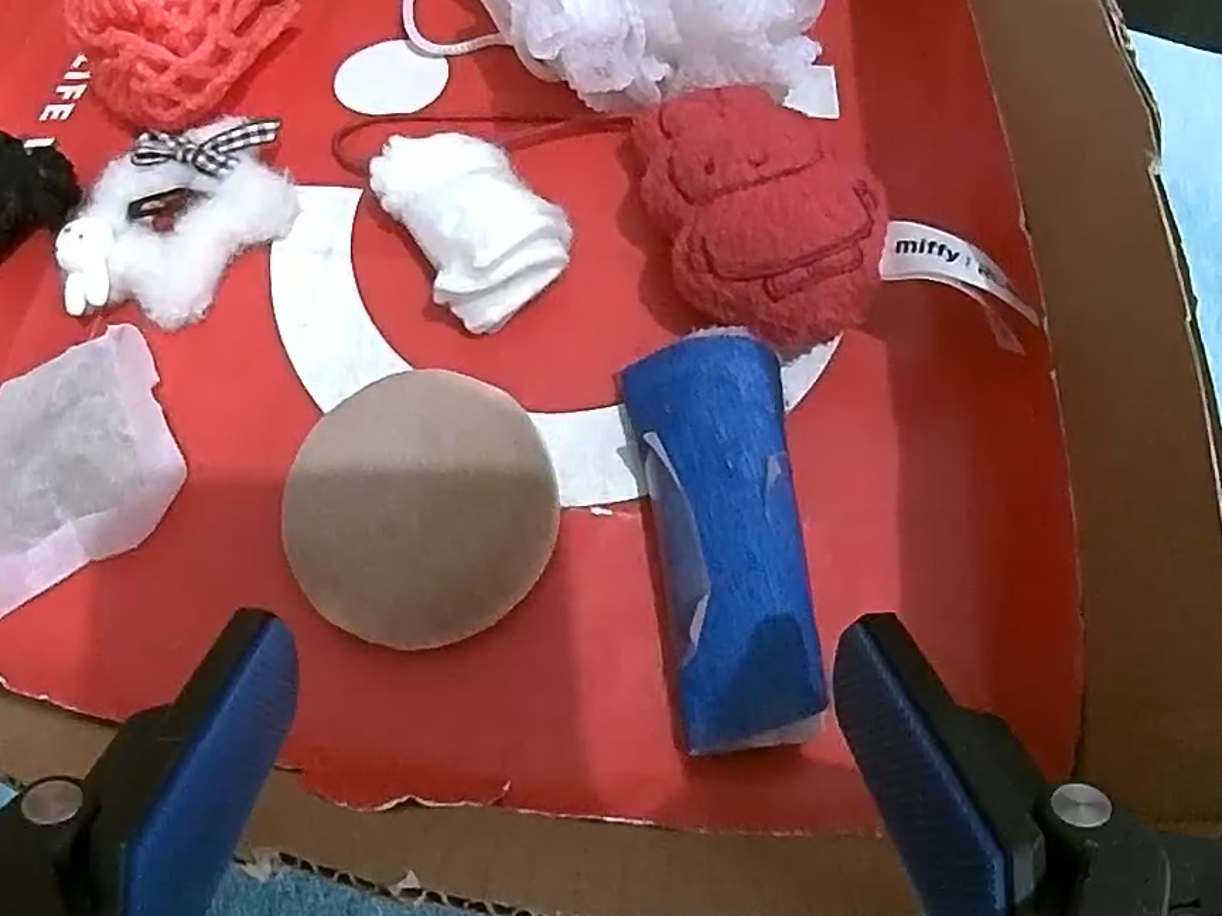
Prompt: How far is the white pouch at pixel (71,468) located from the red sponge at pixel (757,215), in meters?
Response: 0.145 m

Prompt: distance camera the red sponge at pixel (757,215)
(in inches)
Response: 6.1 in

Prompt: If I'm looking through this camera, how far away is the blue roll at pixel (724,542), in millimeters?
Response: 143 mm

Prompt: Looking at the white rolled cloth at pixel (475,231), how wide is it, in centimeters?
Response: 2.7 cm

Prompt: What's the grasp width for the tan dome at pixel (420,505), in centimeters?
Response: 5.4 cm

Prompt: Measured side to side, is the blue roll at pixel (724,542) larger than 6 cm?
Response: No

